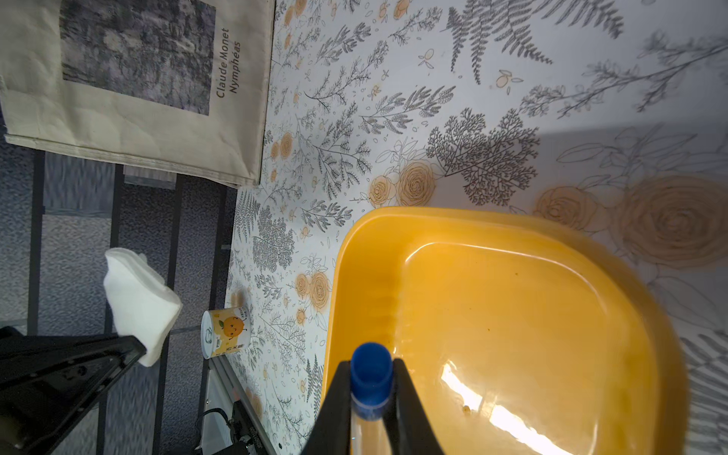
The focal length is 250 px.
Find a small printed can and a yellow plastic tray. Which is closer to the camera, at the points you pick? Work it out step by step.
Small printed can: at (226, 324), depth: about 42.9 cm
Yellow plastic tray: at (529, 334), depth: about 15.1 cm
Depths: 15.1 < 42.9
Closer: yellow plastic tray
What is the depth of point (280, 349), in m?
0.374
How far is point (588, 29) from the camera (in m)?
0.141
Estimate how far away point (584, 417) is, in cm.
13.1
